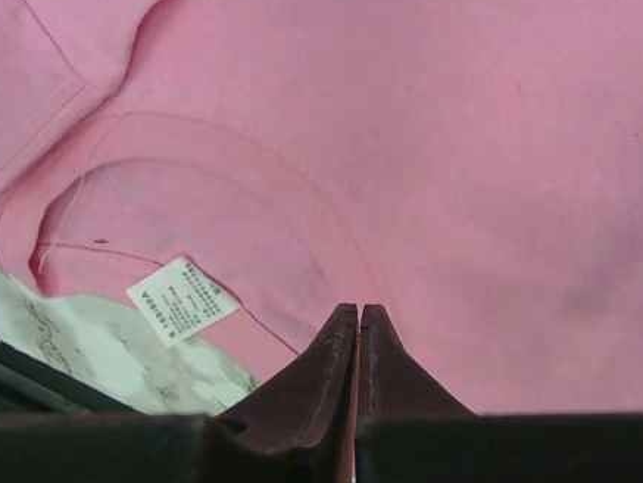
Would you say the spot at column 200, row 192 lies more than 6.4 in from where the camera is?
yes
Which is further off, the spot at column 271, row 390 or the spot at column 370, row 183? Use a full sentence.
Of the spot at column 271, row 390 and the spot at column 370, row 183, the more remote from the camera is the spot at column 370, row 183.
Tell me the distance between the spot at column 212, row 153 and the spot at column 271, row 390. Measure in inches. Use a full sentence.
The estimated distance from the spot at column 271, row 390 to the spot at column 212, row 153 is 5.7 in.
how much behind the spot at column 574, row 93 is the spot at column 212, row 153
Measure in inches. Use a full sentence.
From the camera, the spot at column 212, row 153 is more distant than the spot at column 574, row 93 by 2.0 in.
